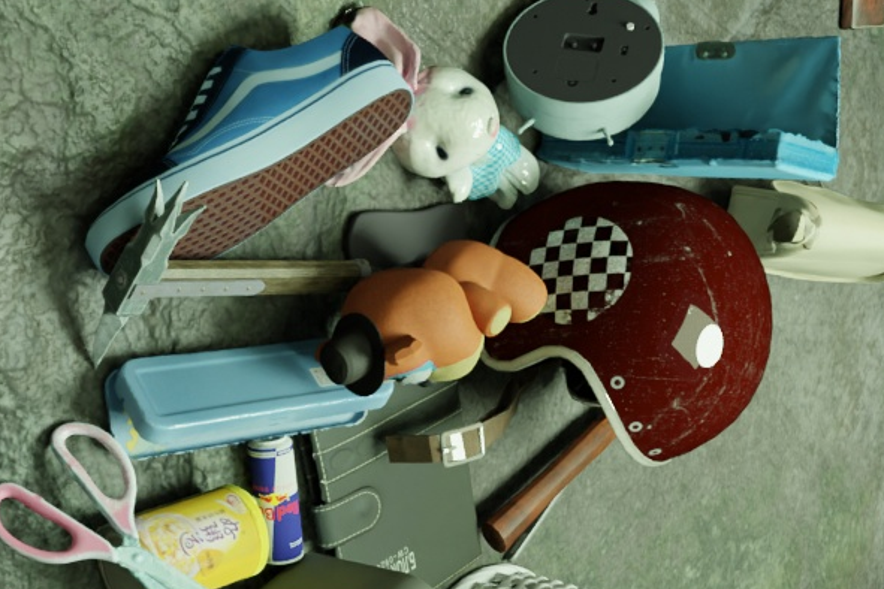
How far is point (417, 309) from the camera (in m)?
0.916
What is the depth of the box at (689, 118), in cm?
108.3
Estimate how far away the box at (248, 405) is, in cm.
95.7
